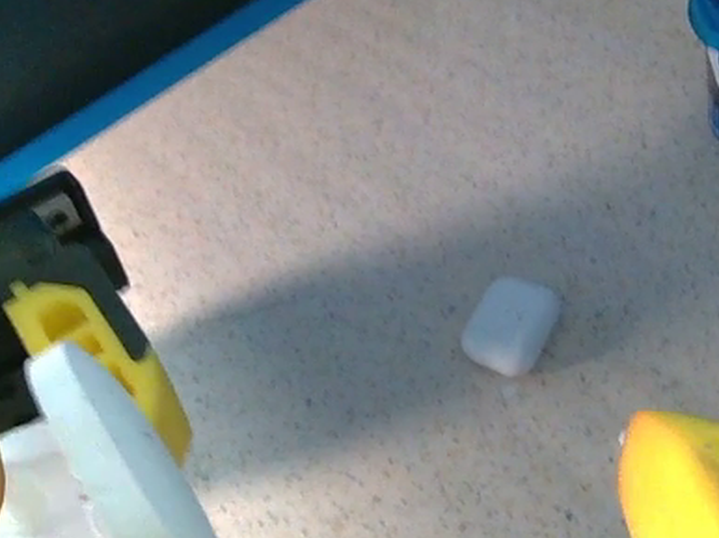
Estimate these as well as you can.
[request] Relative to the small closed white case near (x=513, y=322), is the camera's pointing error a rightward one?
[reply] no
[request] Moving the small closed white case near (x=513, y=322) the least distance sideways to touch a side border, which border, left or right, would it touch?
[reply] right
